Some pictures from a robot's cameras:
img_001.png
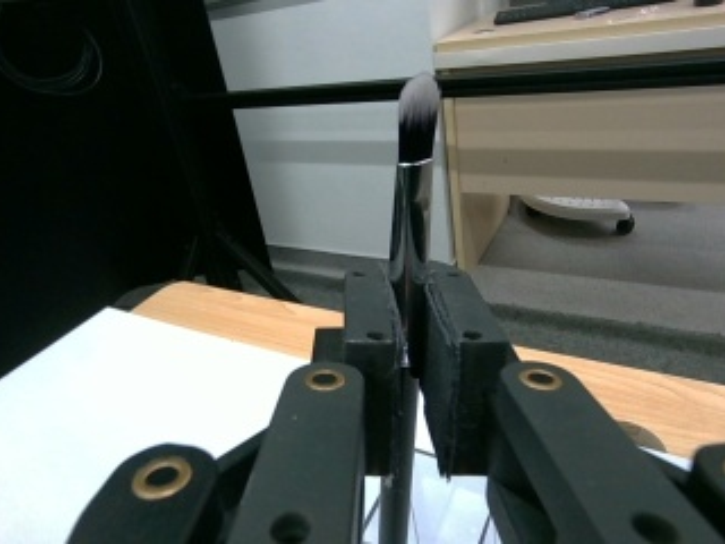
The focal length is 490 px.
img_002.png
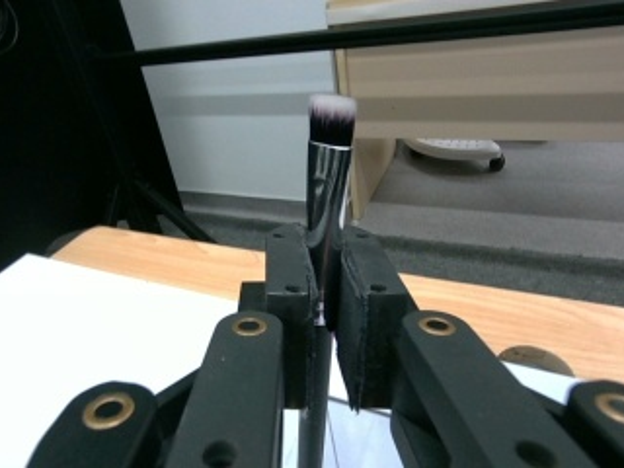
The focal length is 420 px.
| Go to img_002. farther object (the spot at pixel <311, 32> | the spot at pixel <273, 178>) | the spot at pixel <273, 178> |
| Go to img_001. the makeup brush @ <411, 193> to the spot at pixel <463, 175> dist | 138 centimeters |
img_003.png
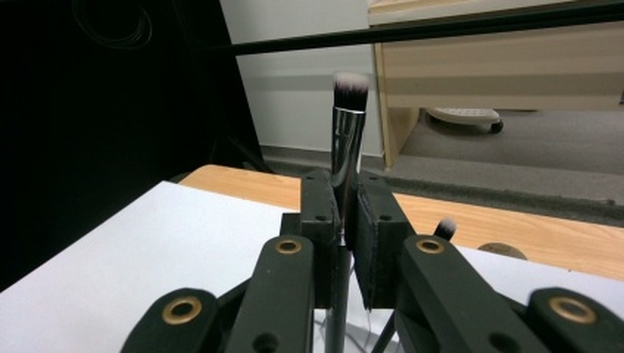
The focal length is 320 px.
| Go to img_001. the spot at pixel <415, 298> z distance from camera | 10 centimeters |
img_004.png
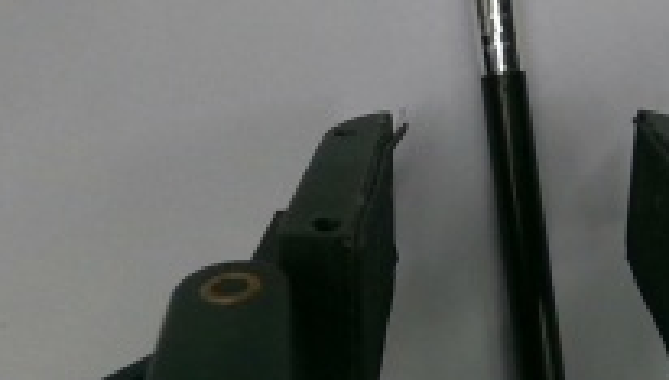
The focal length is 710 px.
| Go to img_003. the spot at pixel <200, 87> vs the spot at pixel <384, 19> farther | the spot at pixel <200, 87> |
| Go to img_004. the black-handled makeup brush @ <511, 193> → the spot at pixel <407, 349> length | 3 centimeters |
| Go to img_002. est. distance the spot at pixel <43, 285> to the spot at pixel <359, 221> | 121 centimeters |
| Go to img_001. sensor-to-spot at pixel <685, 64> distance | 78 centimeters |
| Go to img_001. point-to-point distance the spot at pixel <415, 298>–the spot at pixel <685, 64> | 92 centimeters |
